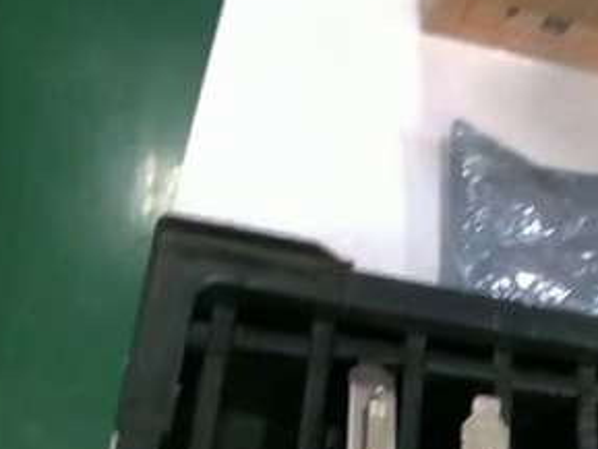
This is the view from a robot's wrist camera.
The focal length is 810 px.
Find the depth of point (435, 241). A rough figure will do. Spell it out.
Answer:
Fifty centimetres.
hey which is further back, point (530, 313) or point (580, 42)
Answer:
Point (580, 42).
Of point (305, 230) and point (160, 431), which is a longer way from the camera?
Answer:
Point (305, 230).
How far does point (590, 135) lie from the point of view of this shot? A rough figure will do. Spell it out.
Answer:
Fifty-six centimetres.
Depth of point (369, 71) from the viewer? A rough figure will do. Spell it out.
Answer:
Fifty-five centimetres.
